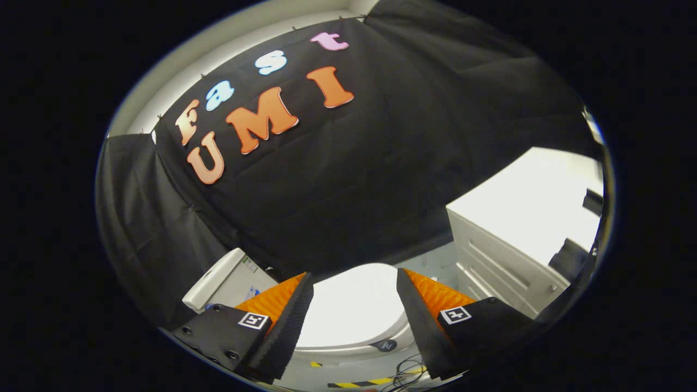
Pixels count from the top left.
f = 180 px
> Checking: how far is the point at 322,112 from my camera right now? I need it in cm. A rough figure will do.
approximately 82 centimeters
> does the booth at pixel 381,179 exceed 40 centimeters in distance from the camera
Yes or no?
yes
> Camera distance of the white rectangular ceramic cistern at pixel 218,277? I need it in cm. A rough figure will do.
approximately 38 centimeters
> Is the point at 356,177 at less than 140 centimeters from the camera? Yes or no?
yes
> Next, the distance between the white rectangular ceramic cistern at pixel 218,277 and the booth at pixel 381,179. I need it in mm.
approximately 913 millimeters
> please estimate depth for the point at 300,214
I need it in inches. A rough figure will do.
approximately 40 inches
